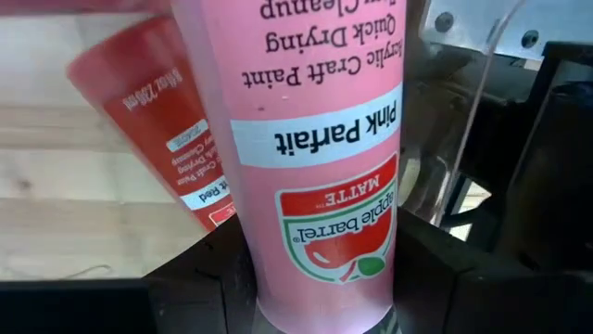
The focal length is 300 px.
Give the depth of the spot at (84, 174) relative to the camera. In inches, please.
6.9 in
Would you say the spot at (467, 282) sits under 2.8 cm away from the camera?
nope
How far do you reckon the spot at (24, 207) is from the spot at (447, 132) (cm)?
23.6 cm
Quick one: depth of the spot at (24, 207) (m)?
0.179 m
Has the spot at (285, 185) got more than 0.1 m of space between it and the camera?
nope
